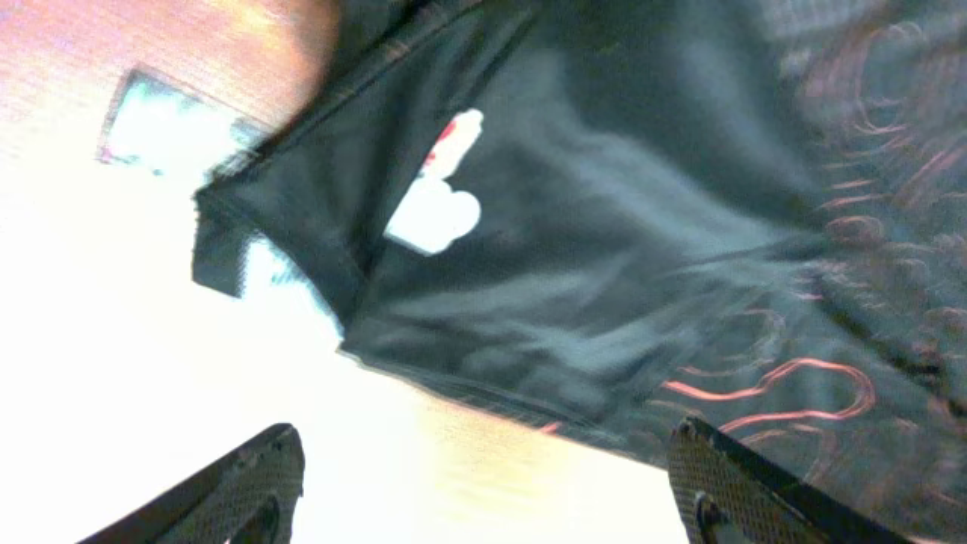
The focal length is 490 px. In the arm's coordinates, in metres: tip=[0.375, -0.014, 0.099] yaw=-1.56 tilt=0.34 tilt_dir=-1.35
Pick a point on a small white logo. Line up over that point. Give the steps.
Small white logo: at (434, 218)
Going straight down, the gripper lands at: (393, 256)
Error right in the image ≈ 0.017 m
Error up in the image ≈ 0.015 m
Image right, in the arm's axes = (cos(yaw), sin(yaw)) = (cos(-1.56), sin(-1.56)) = (0.011, -1.000)
Image up, in the arm's axes = (-sin(yaw), cos(yaw)) = (1.000, 0.011)
Move = error right * image right + error up * image up = 0.017 * (0.011, -1.000) + 0.015 * (1.000, 0.011) = (0.015, -0.017) m
Target = tip + move = (0.375, -0.014) + (0.015, -0.017) = (0.390, -0.031) m
Length of the move = sqrt(0.015^2 + (-0.017)^2) = 0.023 m
Lined up to begin with (within 0.02 m)? 0.023 >= 0.02, so no
